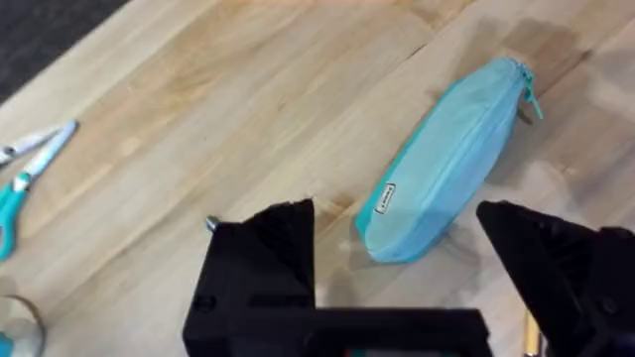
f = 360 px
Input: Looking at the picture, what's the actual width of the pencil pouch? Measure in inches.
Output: 3.4 inches
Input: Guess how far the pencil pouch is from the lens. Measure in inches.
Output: 12.9 inches
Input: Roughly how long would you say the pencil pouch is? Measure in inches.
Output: 9.0 inches
